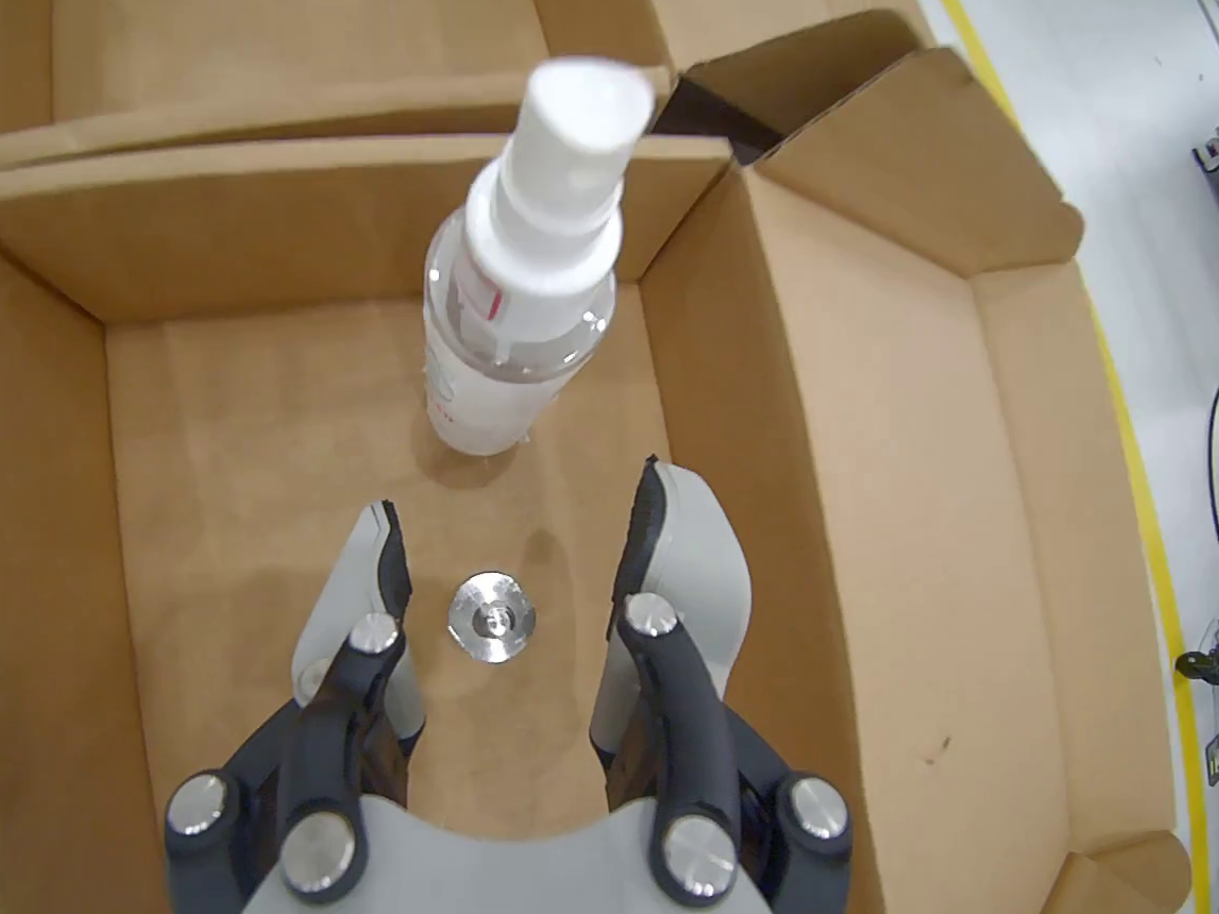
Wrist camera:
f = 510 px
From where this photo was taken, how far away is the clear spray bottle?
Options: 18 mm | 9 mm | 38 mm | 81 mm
81 mm
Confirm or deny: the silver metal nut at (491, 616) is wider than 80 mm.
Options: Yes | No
No
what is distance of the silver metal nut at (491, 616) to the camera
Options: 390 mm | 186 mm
186 mm
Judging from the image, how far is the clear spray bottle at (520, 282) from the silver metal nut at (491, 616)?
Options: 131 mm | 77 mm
131 mm
